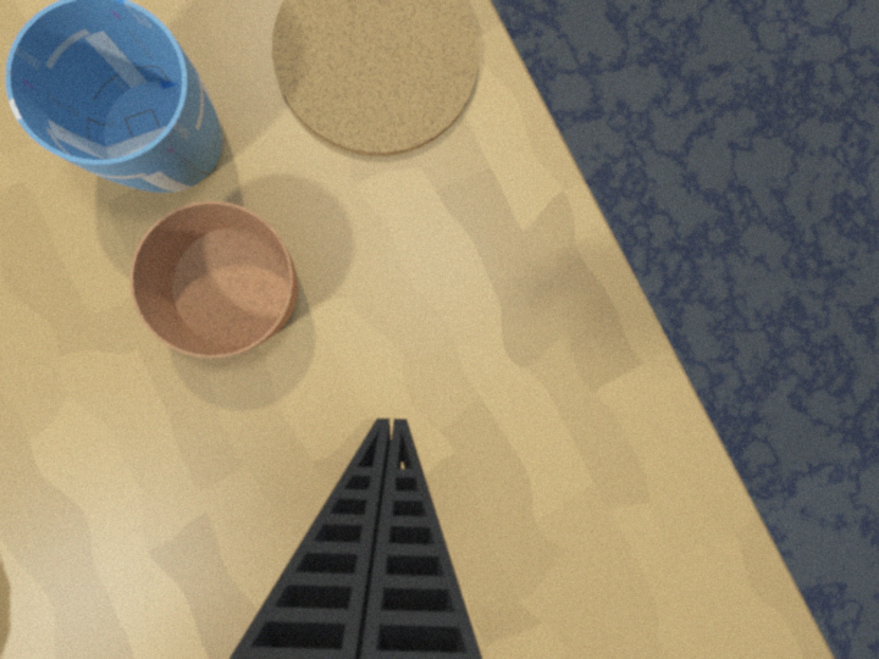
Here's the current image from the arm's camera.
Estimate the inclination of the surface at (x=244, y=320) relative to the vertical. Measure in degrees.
90 deg
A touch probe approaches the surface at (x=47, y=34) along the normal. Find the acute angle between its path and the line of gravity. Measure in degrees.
89 deg
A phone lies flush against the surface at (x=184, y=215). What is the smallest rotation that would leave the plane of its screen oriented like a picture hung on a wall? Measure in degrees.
6 deg
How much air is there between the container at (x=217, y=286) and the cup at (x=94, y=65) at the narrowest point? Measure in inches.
0.5 in
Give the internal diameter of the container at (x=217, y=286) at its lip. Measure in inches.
2.1 in
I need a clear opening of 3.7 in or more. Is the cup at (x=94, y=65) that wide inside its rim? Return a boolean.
false
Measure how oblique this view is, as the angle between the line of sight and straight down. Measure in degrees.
5 deg
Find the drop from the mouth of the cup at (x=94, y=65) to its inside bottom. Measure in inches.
1.7 in
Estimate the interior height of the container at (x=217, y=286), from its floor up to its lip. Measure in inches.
0.9 in
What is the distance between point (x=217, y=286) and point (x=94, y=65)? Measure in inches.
3.6 in
